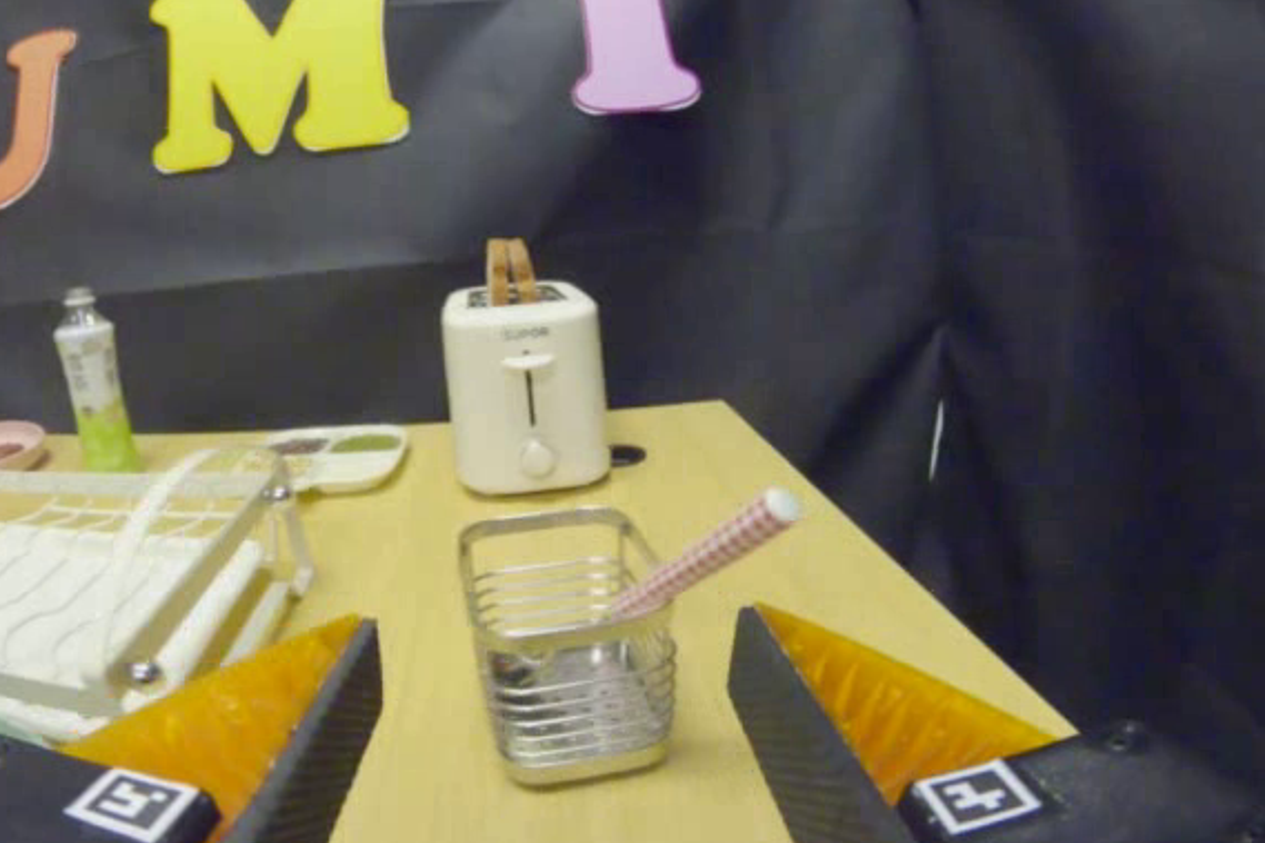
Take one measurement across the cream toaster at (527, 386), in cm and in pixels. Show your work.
Actual size ≈ 11.3 cm
Edges: (449, 395), (604, 379)
Size in the image = √((604 - 449)² + (395 - 379)²) = 156 px
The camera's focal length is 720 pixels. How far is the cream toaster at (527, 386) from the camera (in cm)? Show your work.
Depth = focal length × actual size / size in the image = 720 × 11.3 / 156 = 52.2 cm
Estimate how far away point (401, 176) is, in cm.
77.0
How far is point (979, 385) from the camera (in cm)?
75.7
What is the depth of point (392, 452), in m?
0.613
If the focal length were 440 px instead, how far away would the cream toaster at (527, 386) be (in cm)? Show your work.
Depth = focal length × actual size / size in the image = 440 × 11.3 / 156 = 31.9 cm
